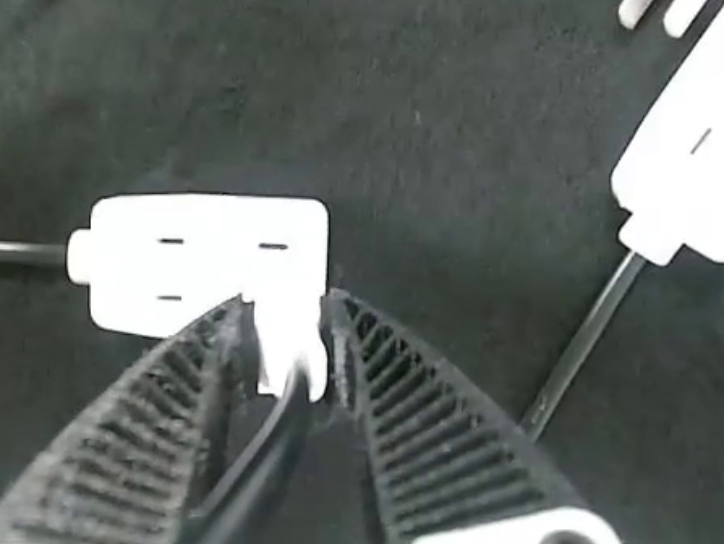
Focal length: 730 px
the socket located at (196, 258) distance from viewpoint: 145mm
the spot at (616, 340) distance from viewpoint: 170mm
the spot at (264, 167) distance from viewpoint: 169mm
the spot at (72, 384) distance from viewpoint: 179mm
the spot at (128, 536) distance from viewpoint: 82mm
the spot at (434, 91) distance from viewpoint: 165mm
